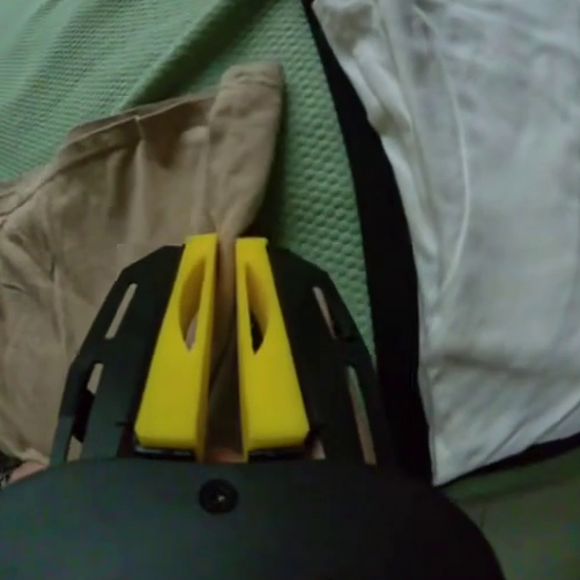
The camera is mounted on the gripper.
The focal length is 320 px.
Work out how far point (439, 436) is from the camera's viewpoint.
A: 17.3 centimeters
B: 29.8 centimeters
A
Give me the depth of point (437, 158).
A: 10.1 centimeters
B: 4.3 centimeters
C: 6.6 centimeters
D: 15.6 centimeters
D
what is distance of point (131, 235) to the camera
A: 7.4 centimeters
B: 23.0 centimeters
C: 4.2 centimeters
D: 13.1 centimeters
B
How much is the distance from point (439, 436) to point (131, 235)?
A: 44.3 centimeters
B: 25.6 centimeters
B
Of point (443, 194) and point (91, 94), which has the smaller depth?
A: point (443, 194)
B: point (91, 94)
A
